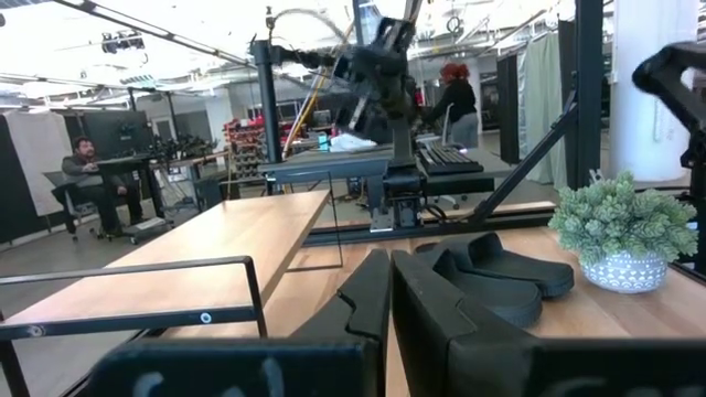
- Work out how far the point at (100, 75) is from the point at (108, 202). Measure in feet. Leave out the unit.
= 5.0
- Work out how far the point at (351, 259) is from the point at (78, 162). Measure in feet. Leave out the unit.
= 13.7
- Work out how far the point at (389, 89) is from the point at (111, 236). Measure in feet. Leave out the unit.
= 13.1
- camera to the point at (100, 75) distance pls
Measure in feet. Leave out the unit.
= 13.0
